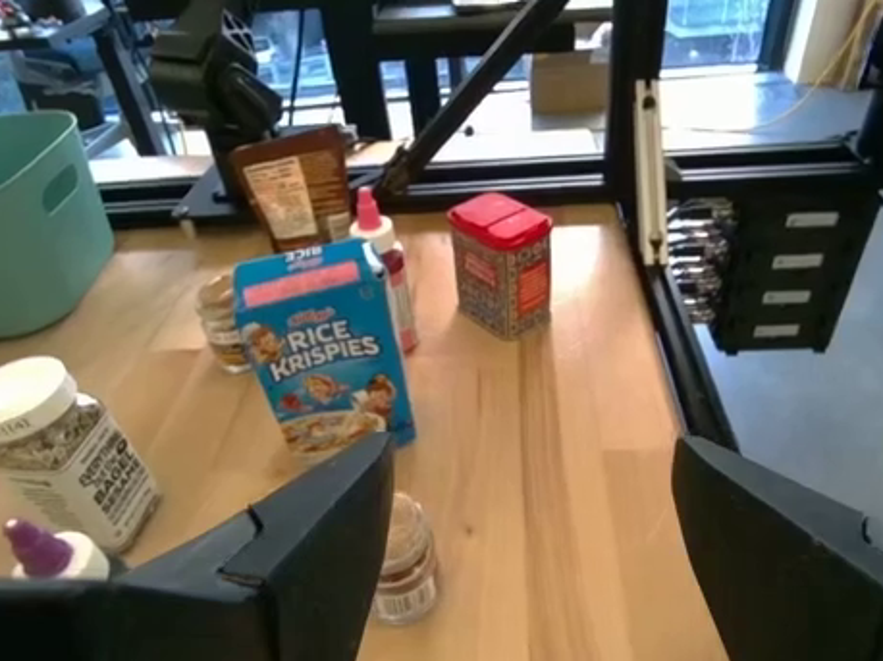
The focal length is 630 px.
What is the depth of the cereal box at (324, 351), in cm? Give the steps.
True size ≈ 7.3 cm
Opposite edges: (253, 366), (394, 338)
Size in pixels = √((394 - 253)² + (366 - 338)²) = 144 px
Distance = focal length · true size / size in pixels = 630 · 7.3 / 144 = 31.9 cm
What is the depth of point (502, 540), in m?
0.330
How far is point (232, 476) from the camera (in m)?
0.375
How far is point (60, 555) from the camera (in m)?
0.222
